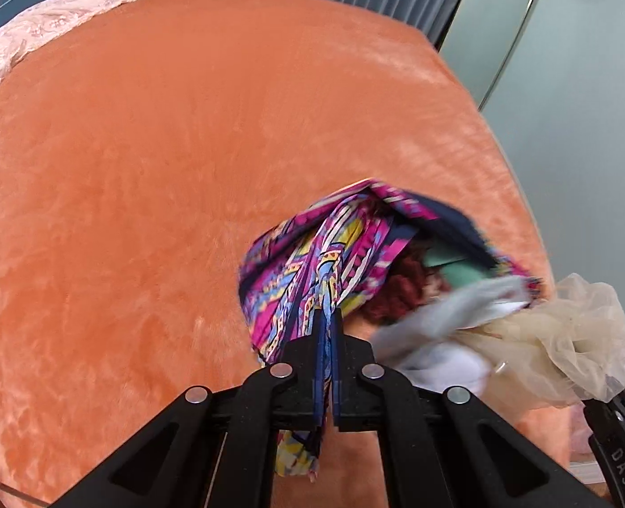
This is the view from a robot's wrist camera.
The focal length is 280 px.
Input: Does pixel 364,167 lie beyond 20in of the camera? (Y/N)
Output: N
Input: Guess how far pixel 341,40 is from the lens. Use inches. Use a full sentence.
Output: Pixel 341,40 lies at roughly 19in from the camera.
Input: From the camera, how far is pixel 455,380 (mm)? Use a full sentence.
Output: The estimated depth of pixel 455,380 from the camera is 116mm.
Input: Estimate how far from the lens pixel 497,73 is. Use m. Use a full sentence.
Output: The distance from the camera to pixel 497,73 is 1.29m.
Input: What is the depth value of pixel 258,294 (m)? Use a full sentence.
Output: In this image, the depth of pixel 258,294 is roughly 0.16m.
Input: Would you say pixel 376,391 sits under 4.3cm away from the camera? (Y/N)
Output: N
